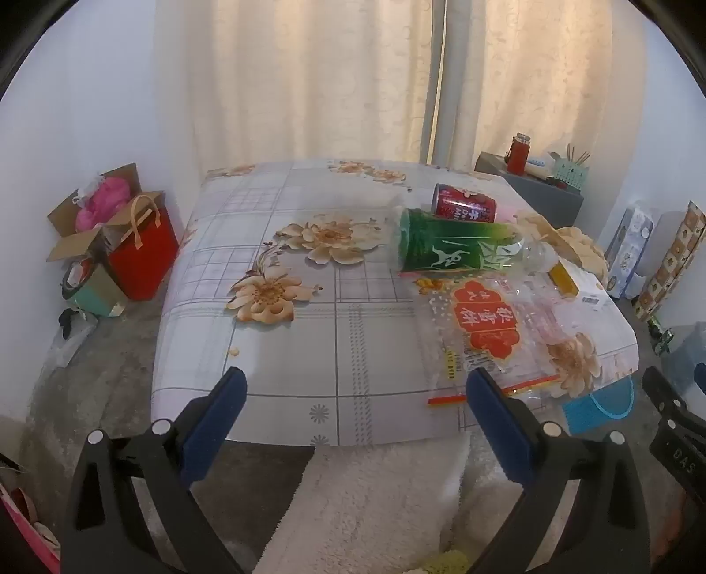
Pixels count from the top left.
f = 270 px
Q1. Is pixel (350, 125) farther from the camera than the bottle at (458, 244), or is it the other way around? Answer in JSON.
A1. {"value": "pixel (350, 125)"}

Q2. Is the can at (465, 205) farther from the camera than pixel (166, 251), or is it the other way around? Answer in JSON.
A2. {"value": "pixel (166, 251)"}

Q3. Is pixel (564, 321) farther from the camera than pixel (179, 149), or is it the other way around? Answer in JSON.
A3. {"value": "pixel (179, 149)"}

